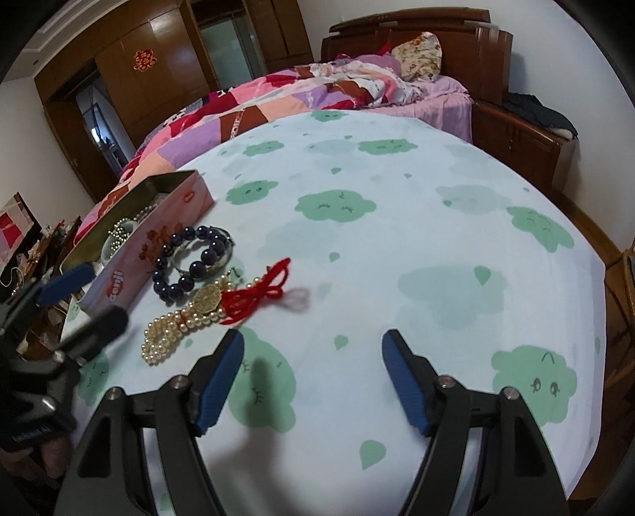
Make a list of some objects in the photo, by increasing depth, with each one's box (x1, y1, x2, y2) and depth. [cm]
pearl necklace: [141, 270, 236, 366]; 15.2 cm
red ribbon bow: [221, 258, 291, 325]; 15.4 cm
colorful patchwork quilt: [75, 110, 606, 516]; 17.5 cm
dark bead bracelet: [152, 225, 235, 302]; 18.2 cm
pink tin box: [61, 171, 214, 316]; 23.0 cm
pearl necklace: [108, 202, 159, 260]; 24.7 cm
colorful patchwork quilt: [75, 60, 423, 243]; 74.5 cm

